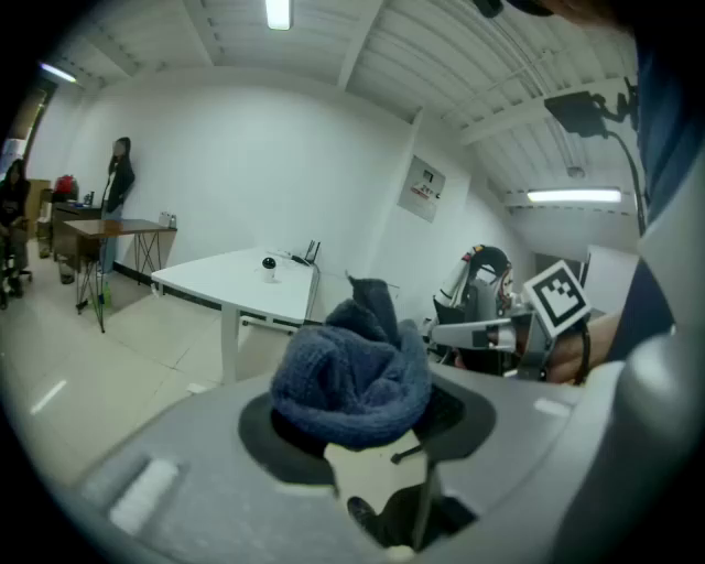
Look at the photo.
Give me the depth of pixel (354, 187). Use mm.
It's 1492mm away.
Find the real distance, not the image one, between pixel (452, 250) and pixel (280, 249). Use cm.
Estimated: 185.4cm.
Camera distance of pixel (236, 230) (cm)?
The camera is 131.6cm from pixel (236, 230).
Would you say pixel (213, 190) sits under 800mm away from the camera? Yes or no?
No.
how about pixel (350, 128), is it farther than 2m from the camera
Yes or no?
No.
